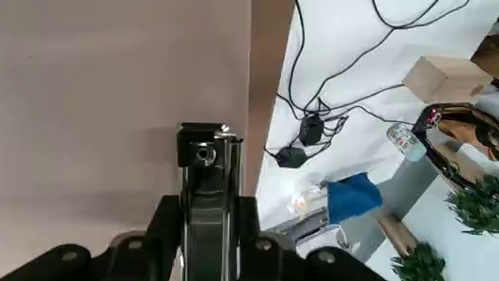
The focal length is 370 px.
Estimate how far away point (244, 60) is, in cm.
16.1
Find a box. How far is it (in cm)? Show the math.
Location: (438, 80)
Edge pixels: (447, 57), (447, 101)
Apparent size = 101 - 57 = 44 px
Physical size ~ 12.2 cm
Distance = focal length * physical size / apparent size = 370 * 12.2 / 44 = 102.6 cm
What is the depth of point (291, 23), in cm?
68.8
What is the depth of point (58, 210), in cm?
16.8
